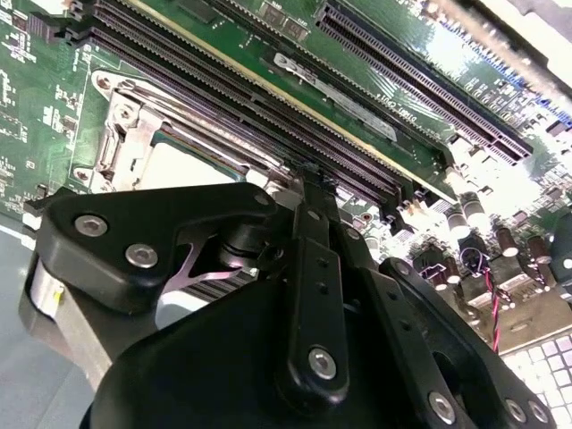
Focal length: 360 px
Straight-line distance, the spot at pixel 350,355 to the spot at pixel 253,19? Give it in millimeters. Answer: Around 105mm.
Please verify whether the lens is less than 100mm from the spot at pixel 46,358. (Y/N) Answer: N.
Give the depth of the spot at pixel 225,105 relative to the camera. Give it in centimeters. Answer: Around 13.6cm.
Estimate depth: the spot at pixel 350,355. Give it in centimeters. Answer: Around 7.7cm.
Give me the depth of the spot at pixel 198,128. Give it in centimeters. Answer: Around 14.4cm.
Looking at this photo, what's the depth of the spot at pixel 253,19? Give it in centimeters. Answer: Around 11.5cm.
